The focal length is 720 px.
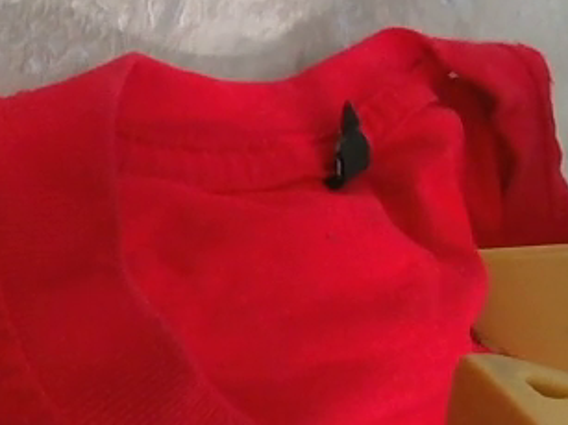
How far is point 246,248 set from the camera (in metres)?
0.134

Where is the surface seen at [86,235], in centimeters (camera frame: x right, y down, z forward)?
(-3.0, 0.4, 10.9)

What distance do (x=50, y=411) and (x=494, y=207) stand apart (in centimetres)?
14.1

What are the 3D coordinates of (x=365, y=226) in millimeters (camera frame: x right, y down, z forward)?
(16, 2, 151)

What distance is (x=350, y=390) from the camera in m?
0.139

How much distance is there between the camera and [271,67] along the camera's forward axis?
0.180 metres

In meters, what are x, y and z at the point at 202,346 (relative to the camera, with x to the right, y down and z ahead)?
(-0.014, 0.023, 0.125)

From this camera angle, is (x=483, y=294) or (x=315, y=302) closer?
(x=315, y=302)

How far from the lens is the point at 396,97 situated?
182 millimetres

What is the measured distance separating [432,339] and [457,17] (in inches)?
6.03

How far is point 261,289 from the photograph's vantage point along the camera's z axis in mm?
133

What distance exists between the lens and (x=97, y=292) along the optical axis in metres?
0.108

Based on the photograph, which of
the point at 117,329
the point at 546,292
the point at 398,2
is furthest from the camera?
the point at 398,2

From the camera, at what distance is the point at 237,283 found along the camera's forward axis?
131 mm

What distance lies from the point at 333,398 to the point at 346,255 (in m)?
0.027

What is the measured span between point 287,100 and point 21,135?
0.065m

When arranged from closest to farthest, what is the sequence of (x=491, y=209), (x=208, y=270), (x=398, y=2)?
1. (x=208, y=270)
2. (x=491, y=209)
3. (x=398, y=2)

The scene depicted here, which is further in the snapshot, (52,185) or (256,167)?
(256,167)

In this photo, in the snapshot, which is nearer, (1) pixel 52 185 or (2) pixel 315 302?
(1) pixel 52 185

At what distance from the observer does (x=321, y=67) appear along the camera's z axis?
173 millimetres

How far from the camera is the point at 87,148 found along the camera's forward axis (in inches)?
4.39

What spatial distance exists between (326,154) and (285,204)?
2.1 cm

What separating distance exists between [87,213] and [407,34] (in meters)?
0.117
